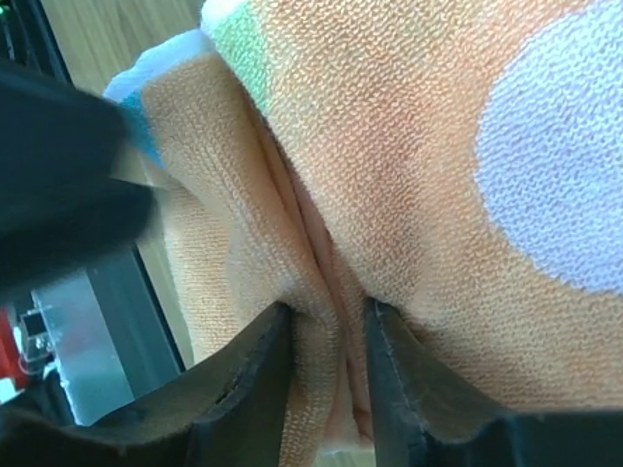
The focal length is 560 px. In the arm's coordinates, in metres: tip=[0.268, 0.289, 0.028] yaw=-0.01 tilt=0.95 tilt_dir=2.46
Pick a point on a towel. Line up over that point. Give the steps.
Towel: at (504, 118)
Where the gripper would land: (330, 312)
Gap right in the image ≈ 0.050 m
Gap up in the image ≈ 0.056 m
Image right, in the arm's axes = (cos(yaw), sin(yaw)) = (cos(-0.01), sin(-0.01)) = (1.000, -0.010)
Image up, in the arm's axes = (-sin(yaw), cos(yaw)) = (0.010, 1.000)
Move = gap right × image right + gap up × image up = 0.050 × (1.000, -0.010) + 0.056 × (0.010, 1.000) = (0.051, 0.056) m
Target = tip + move = (0.268, 0.289) + (0.051, 0.056) = (0.319, 0.345) m
Distance to move = √(0.051² + 0.056²) = 0.076 m
Lined up before the move (within 0.02 m)? 0.076 ≥ 0.02, so no
